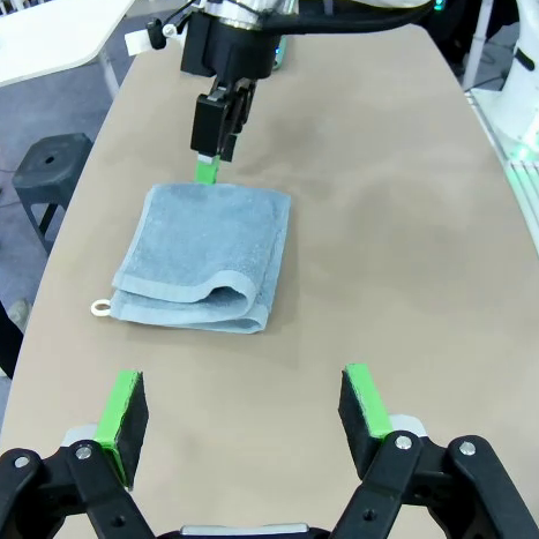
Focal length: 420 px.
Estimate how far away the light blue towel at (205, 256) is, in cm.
47.1
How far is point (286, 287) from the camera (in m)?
0.432
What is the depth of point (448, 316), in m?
0.391
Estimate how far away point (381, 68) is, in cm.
64.3
